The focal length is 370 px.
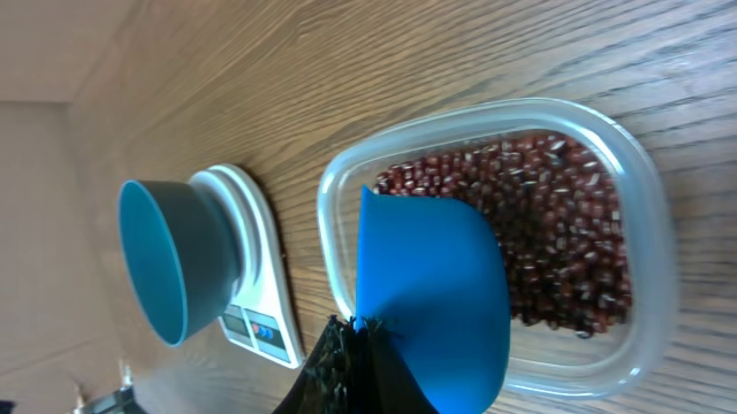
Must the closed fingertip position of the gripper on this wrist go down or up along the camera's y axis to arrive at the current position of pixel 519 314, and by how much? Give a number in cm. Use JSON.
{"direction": "down", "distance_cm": 2.0}

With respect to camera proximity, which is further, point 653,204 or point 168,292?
point 168,292

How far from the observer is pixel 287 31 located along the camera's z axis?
31.8 cm

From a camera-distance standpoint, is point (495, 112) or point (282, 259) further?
point (282, 259)

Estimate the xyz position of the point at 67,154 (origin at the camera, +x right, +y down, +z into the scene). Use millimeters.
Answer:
(-774, -132, 960)

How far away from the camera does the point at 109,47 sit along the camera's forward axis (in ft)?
2.079

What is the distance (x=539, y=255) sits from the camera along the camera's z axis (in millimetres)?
173

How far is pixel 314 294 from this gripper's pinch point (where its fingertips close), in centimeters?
27.5

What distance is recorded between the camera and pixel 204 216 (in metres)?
0.340

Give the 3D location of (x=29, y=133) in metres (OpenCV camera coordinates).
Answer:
(-0.825, -0.175, 0.907)

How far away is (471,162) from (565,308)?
80 mm

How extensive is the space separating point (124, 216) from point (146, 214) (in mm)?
21

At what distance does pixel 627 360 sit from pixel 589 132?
7.9 centimetres

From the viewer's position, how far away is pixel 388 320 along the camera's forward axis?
10.4cm

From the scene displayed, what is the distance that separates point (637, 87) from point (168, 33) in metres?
0.510

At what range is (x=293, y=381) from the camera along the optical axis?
0.419 meters

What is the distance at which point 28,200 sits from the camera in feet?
2.972

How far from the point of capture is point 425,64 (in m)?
0.236

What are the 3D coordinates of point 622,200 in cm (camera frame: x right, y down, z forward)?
(8.2, -0.1, 11.9)

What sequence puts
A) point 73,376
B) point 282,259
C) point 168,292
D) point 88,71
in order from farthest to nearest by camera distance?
point 73,376 > point 88,71 > point 168,292 > point 282,259

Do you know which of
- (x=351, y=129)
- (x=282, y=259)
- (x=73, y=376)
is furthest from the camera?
(x=73, y=376)

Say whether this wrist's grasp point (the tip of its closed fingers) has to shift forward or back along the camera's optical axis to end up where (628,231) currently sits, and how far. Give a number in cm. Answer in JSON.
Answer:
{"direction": "forward", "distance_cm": 2.5}

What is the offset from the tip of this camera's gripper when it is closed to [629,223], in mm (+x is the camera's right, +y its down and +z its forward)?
(85, -29, 24)

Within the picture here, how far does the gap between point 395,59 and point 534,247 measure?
15.3cm

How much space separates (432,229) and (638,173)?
6.7 centimetres

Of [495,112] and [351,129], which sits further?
[351,129]

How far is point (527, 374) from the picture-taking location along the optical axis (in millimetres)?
159
